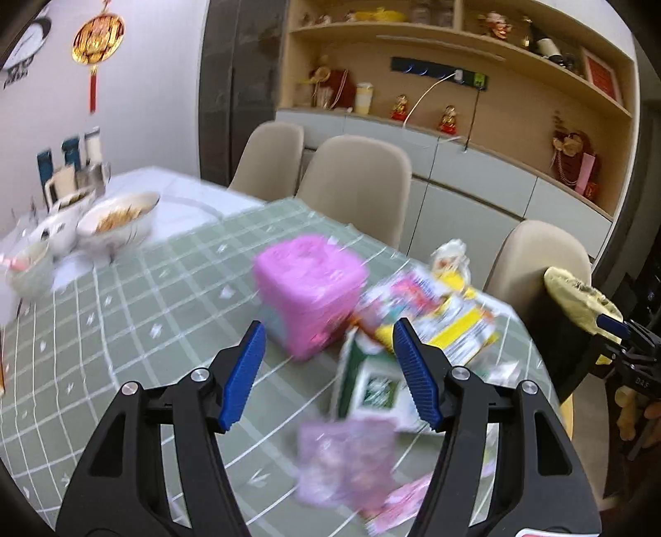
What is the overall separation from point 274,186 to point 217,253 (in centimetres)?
83.8

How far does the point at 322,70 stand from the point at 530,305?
1426 mm

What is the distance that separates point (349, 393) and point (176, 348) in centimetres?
17.5

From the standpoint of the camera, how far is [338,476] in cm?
14.2

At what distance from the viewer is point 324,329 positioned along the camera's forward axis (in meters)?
0.204

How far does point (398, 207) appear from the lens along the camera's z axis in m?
0.809

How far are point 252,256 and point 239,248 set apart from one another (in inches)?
1.22

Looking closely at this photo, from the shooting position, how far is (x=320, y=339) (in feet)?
0.688

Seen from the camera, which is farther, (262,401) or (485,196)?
(485,196)

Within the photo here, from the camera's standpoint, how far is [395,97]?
1.045 m

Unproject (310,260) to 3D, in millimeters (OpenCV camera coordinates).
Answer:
(-15, -2, 204)

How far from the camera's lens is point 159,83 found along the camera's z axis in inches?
43.44

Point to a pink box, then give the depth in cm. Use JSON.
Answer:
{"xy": [310, 289], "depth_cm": 18.1}

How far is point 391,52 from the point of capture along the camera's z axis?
3.034ft

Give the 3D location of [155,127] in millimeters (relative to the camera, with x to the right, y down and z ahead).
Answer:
(-1208, -945, 1276)

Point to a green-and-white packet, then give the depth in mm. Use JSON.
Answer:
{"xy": [372, 384], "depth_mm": 174}

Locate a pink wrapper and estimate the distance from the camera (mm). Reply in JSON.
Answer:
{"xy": [346, 466], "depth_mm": 149}

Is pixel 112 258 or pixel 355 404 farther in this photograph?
pixel 112 258

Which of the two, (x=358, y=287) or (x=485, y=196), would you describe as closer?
(x=358, y=287)

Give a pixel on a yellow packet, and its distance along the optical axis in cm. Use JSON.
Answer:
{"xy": [445, 326], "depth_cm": 19.4}

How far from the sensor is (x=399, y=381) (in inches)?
6.81
